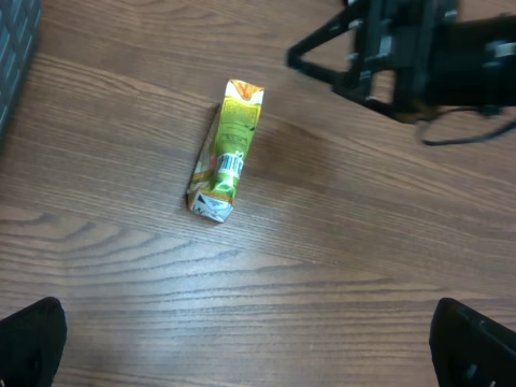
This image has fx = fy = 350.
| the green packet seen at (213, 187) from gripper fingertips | 217 mm |
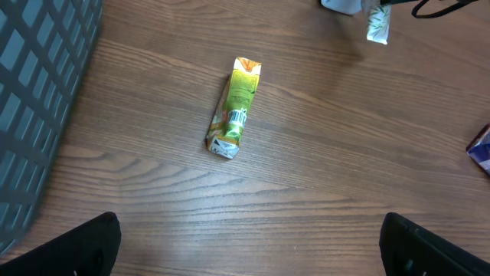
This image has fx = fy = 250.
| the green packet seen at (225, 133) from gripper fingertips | 218 mm |
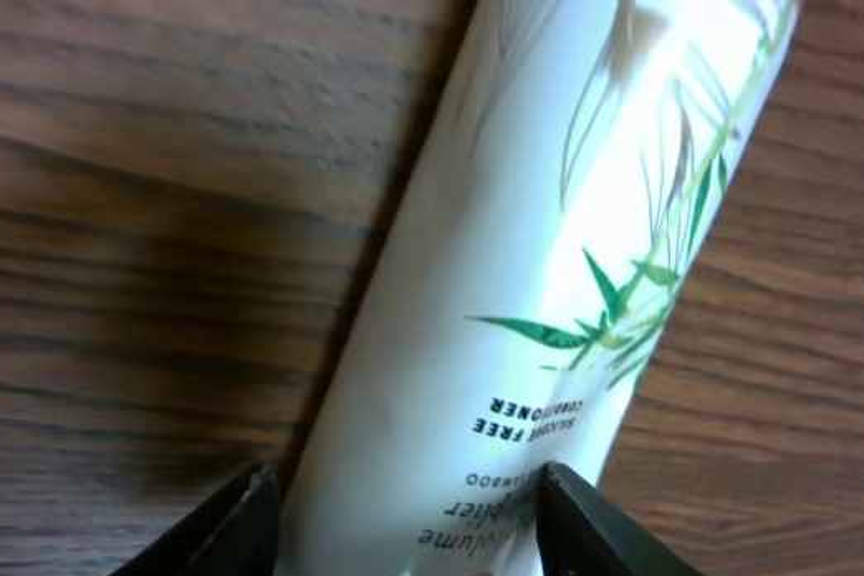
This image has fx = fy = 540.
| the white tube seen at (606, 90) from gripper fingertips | 72 mm |
